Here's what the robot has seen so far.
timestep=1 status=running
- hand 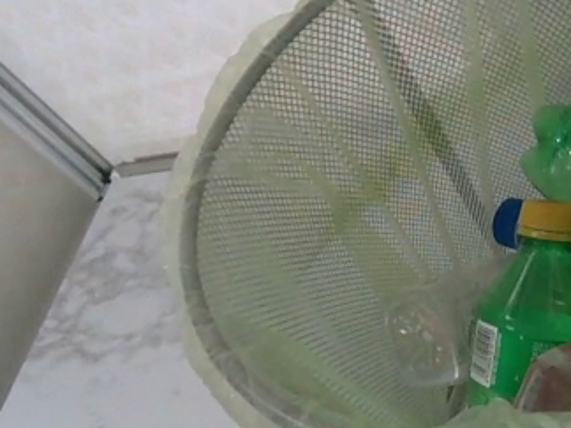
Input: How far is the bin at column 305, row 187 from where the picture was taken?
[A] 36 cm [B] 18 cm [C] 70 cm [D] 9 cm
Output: A
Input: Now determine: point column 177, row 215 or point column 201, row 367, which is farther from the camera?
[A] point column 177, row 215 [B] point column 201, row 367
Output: A
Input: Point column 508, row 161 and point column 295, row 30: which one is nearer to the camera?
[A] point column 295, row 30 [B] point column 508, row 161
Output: A
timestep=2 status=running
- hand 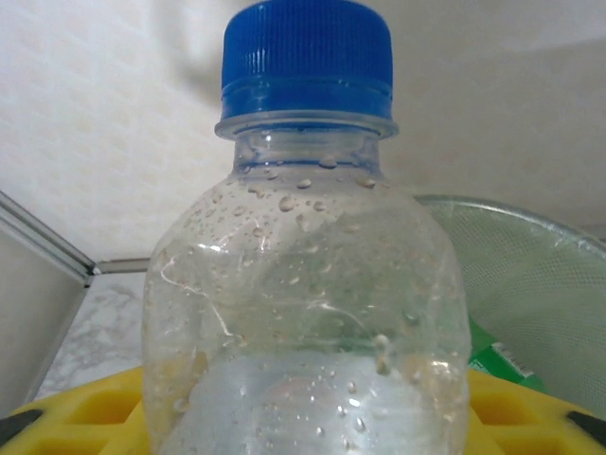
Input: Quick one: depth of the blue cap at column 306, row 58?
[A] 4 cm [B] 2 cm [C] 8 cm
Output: C
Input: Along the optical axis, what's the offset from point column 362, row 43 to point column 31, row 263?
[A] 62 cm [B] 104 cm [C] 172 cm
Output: A
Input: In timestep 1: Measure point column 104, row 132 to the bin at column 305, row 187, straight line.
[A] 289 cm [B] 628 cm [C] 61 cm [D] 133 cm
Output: C
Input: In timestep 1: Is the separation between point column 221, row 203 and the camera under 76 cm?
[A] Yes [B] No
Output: A
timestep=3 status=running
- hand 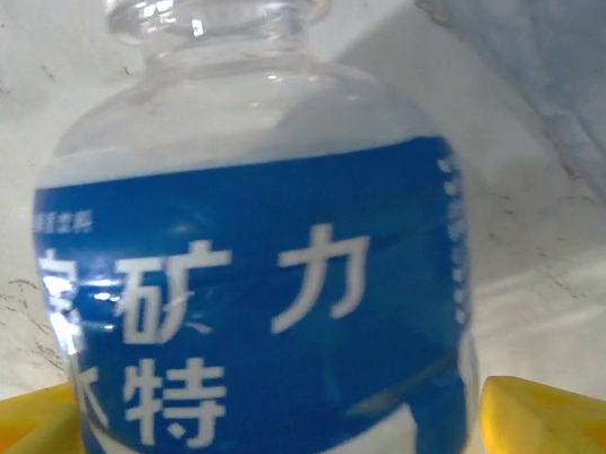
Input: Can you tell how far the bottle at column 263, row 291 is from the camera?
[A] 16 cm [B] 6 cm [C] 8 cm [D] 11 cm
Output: B
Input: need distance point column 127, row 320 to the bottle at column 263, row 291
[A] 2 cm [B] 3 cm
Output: A
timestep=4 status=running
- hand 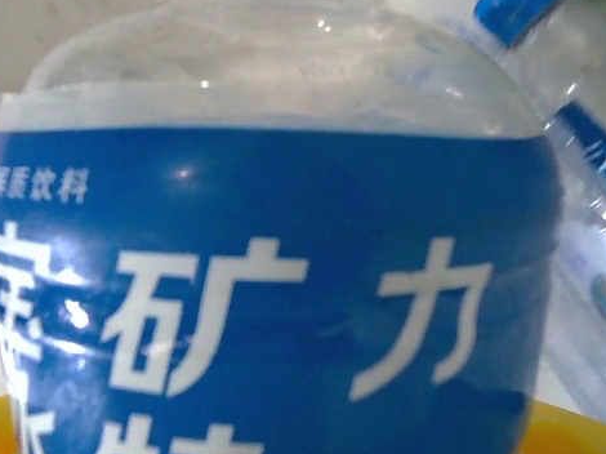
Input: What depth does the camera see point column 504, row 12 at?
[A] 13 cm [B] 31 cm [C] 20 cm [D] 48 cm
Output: C
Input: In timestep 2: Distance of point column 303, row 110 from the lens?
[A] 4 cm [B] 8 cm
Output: B
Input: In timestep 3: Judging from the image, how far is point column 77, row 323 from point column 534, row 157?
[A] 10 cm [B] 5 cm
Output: A
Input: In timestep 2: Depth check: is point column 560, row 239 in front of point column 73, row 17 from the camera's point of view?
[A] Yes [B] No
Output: A
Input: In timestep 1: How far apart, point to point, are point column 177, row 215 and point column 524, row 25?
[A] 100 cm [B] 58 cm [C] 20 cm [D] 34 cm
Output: C
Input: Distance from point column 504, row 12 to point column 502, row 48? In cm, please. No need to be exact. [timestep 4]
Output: 2 cm.
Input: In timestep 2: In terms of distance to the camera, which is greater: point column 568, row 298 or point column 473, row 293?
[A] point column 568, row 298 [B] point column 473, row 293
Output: B
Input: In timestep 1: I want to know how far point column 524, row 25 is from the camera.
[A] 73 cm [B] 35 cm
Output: B
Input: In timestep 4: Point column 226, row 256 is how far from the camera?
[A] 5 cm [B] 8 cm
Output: A
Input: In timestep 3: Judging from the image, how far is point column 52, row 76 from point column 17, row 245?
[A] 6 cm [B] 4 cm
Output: B
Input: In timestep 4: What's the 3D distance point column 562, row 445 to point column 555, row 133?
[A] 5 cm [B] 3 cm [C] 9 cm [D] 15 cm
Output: D
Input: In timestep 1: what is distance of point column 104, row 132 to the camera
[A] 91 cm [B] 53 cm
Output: A
